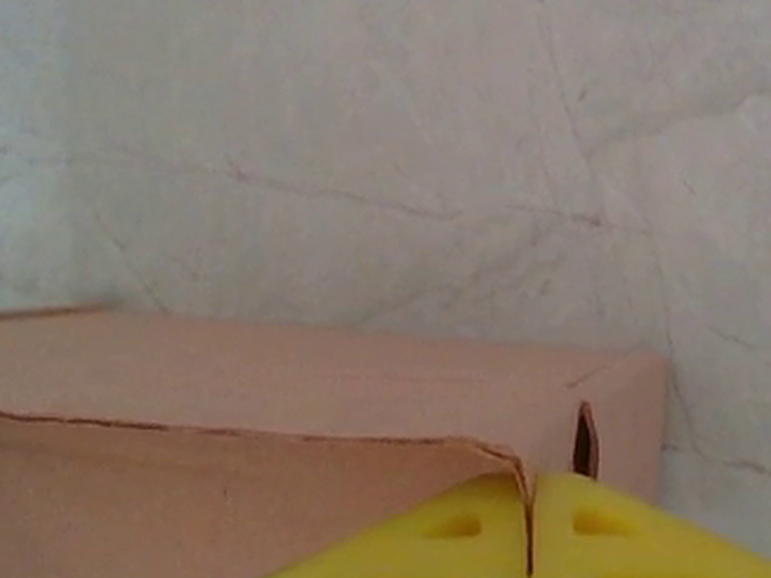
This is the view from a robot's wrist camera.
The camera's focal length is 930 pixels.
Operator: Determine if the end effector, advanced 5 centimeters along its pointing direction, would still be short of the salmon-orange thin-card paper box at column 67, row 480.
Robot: No
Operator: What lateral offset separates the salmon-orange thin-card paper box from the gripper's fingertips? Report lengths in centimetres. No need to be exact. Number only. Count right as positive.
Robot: -6
